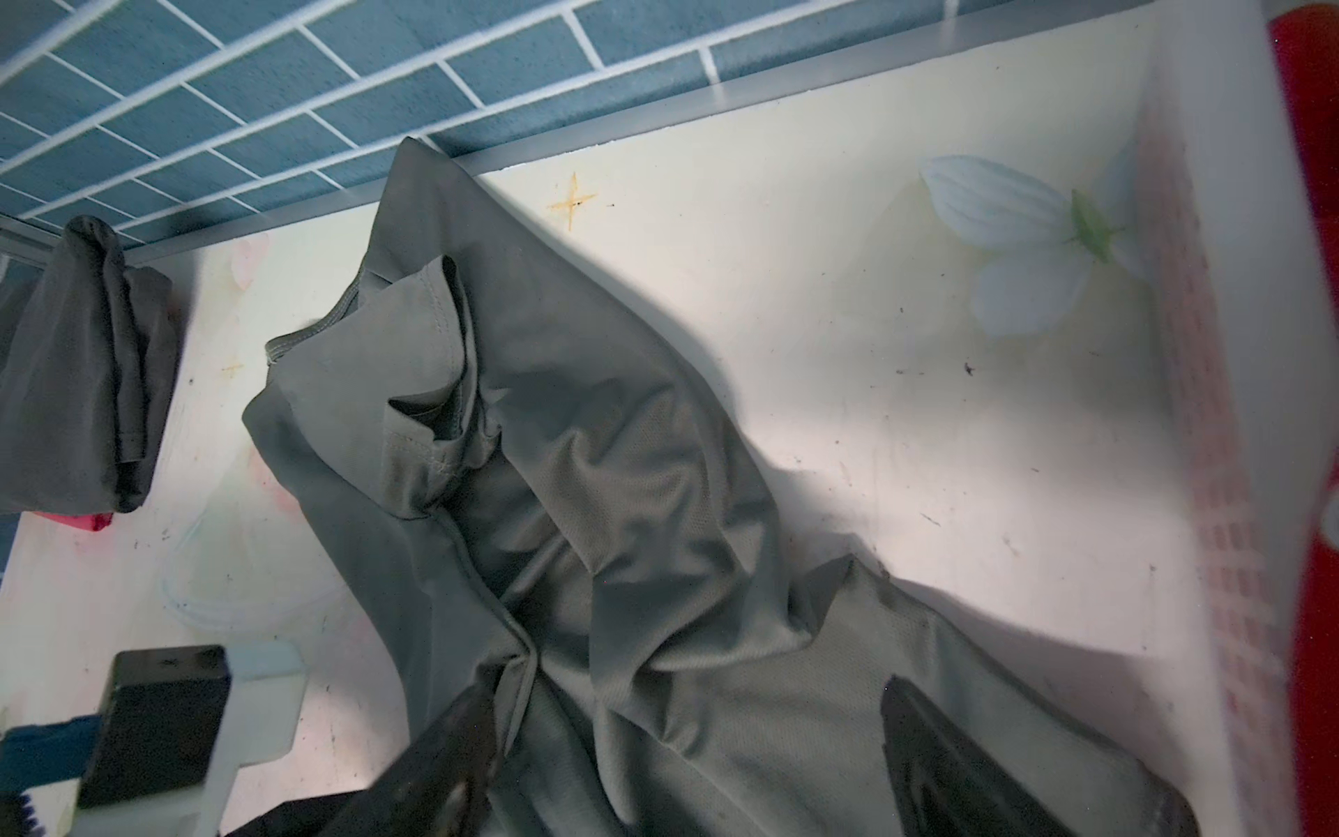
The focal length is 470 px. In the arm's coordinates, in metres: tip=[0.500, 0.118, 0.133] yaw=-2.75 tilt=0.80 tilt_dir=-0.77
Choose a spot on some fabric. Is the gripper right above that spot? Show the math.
Fabric: at (588, 463)
Spot straight below the gripper: (773, 637)
Error right in the image ≈ -0.090 m
Error up in the image ≈ 0.072 m
Image right, in the arm's axes = (cos(yaw), sin(yaw)) = (cos(-2.75), sin(-2.75)) = (-0.924, -0.382)
Image up, in the arm's axes = (-sin(yaw), cos(yaw)) = (0.382, -0.924)
Move = error right × image right + error up × image up = -0.090 × (-0.924, -0.382) + 0.072 × (0.382, -0.924) = (0.111, -0.032) m
New position = tip + move = (0.500, 0.118) + (0.111, -0.032) = (0.611, 0.086) m
Distance to move = √(0.111² + (-0.032)²) = 0.116 m
Lined up (within 0.02 m)? 0.116 ≥ 0.02, so no
